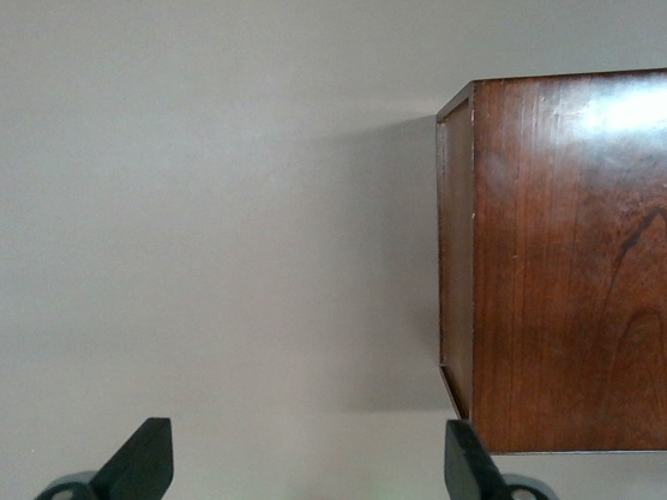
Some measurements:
camera depth of the surface at column 89, row 235	25.9 in.
viewer distance to the surface at column 74, row 24	24.3 in.
distance between the surface at column 89, row 235 and the surface at column 426, row 476	23.7 in.
depth at the surface at column 426, row 476	26.6 in.
the surface at column 366, row 283 depth estimate	25.2 in.
the surface at column 642, row 122–the surface at column 574, row 343 distance	7.8 in.
camera-to-surface at column 642, row 122 distance	15.2 in.
farther target (the surface at column 574, row 343, the surface at column 433, row 139)	The surface at column 433, row 139.
